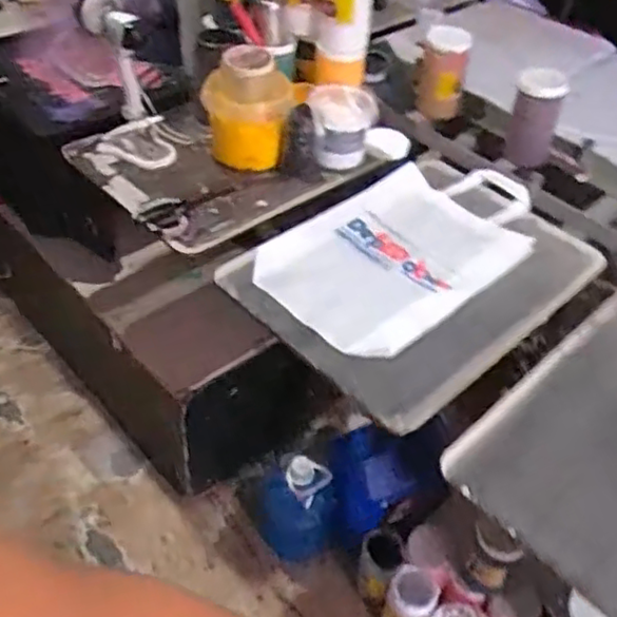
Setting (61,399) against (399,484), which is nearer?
(399,484)

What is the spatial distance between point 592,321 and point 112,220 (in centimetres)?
102.8

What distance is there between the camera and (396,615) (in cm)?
148.0

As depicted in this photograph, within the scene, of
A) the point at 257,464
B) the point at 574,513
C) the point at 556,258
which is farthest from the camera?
the point at 257,464

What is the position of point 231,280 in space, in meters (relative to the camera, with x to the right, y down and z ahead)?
(-0.121, -0.045, 1.099)

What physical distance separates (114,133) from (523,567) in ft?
3.818

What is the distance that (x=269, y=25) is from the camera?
4.219ft

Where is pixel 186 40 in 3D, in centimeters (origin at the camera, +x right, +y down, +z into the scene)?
(-24.6, -53.9, 139.0)

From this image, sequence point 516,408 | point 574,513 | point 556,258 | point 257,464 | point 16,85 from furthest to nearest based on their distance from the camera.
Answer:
point 257,464 → point 16,85 → point 556,258 → point 516,408 → point 574,513

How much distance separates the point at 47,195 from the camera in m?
1.538

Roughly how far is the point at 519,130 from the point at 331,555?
3.372ft

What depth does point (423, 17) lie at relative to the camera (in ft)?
5.651

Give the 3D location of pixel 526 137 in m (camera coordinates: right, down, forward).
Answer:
(0.465, -0.364, 1.445)

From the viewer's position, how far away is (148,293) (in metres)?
1.609

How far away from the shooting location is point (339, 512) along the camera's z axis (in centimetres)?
158.2

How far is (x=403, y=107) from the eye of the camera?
1.660 m

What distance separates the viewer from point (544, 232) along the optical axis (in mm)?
1247

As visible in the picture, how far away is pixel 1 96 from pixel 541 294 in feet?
3.609

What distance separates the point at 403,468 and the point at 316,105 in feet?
2.569

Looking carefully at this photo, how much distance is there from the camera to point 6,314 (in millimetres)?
2132

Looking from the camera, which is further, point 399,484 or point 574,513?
point 399,484

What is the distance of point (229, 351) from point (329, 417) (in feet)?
1.555
